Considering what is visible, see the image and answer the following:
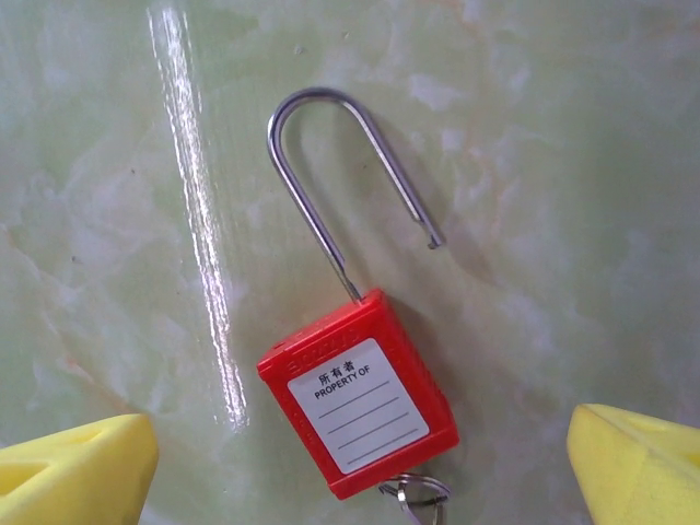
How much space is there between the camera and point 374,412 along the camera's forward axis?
0.114 meters

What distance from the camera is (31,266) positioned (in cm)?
13.6

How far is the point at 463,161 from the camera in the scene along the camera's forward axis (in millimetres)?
121

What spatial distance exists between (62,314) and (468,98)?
14.3cm

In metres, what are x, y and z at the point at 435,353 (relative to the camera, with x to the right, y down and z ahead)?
(0.025, 0.028, 0.130)

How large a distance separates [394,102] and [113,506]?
115 mm

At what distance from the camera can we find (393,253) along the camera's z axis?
0.127 meters

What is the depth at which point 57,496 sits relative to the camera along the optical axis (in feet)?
0.215

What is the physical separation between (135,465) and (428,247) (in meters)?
0.090

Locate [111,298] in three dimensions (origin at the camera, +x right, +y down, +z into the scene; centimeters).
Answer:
(-7.7, 1.1, 13.5)

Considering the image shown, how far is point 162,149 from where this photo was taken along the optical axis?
12.7 cm

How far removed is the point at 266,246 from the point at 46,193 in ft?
0.235

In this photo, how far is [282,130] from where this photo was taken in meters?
0.124

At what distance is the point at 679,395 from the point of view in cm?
12.6

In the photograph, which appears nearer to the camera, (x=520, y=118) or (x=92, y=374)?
(x=520, y=118)

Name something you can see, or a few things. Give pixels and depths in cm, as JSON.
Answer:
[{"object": "table", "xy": [547, 164], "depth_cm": 12.0}, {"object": "red padlock", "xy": [358, 407], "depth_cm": 11.4}]

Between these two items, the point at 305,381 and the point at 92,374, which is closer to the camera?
the point at 305,381
